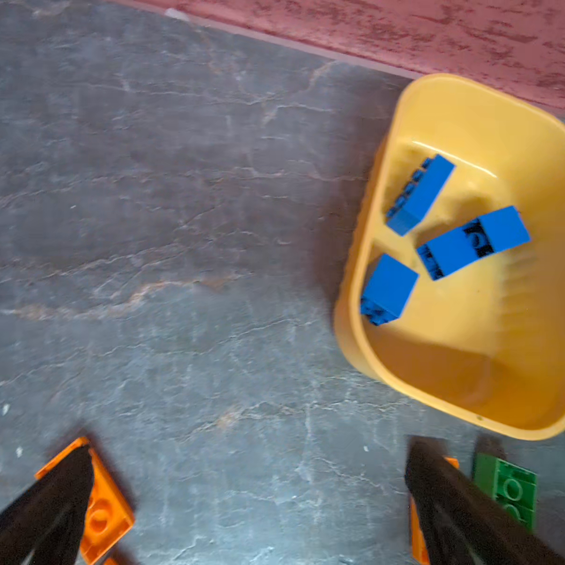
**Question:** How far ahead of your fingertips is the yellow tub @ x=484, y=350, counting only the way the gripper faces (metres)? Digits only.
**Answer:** 0.15

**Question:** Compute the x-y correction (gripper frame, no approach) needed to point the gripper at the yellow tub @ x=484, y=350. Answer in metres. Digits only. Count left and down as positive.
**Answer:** -0.20, 0.08

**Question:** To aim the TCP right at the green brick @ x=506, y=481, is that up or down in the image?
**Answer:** down

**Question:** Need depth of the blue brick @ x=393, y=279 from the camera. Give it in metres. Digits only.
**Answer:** 0.24

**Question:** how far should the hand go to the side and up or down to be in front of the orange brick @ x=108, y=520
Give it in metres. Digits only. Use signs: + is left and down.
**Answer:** 0.09, 0.13

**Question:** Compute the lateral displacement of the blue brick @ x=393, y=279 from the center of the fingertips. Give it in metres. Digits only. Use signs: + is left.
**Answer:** -0.11

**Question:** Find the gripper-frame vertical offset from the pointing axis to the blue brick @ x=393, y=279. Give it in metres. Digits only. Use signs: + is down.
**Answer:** 0.02

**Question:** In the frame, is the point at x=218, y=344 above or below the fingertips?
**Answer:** above

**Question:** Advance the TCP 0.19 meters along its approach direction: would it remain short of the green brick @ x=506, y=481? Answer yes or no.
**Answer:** no

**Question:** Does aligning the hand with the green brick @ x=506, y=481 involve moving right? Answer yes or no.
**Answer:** yes

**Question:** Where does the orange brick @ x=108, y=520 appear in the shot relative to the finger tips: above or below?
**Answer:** below

